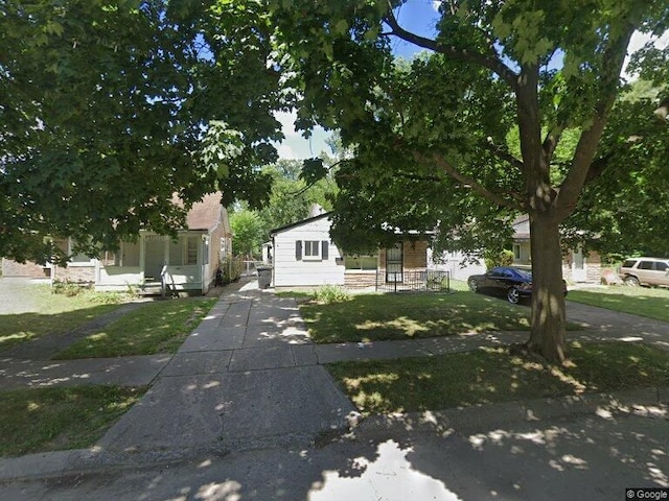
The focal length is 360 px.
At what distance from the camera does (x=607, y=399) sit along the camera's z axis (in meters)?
4.86

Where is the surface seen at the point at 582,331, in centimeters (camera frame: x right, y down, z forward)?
(585, 191, 856)

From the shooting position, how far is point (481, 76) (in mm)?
6848

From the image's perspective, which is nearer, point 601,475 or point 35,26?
point 601,475

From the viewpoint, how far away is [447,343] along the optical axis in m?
7.17

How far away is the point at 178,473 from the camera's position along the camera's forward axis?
133 inches

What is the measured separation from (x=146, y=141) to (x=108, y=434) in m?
3.36

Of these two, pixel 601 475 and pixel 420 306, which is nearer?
pixel 601 475

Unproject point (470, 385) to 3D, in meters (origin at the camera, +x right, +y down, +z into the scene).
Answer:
(1.90, 1.89, 5.07)

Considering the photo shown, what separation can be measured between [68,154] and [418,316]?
833 centimetres

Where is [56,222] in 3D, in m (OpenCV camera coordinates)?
(-3.17, -0.32, 4.15)

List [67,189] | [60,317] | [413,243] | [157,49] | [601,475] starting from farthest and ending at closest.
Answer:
[60,317] → [413,243] → [157,49] → [67,189] → [601,475]

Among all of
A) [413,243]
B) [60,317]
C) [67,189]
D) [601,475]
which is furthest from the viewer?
[60,317]

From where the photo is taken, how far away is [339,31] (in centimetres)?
358

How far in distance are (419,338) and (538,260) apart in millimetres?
2813

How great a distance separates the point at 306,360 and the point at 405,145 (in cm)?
387

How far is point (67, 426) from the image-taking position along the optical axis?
13.3 ft

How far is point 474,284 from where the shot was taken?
17.5 m

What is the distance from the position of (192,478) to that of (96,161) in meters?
3.33

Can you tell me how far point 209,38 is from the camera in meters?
4.95

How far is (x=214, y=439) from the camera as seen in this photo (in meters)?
3.86

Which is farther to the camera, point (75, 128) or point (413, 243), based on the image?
point (413, 243)

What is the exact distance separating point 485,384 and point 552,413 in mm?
837
